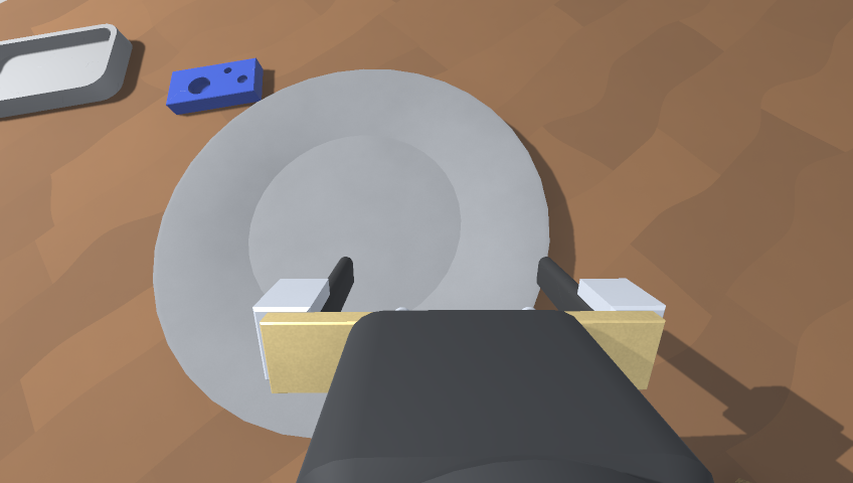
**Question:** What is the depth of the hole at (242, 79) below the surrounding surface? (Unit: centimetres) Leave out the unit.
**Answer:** 0.4

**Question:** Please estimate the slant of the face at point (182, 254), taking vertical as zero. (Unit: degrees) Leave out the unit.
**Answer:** 77

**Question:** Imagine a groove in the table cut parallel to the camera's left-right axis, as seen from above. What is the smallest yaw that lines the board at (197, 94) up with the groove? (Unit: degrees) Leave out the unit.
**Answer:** 9

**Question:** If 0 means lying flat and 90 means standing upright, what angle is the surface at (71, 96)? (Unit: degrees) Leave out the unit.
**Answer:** 90

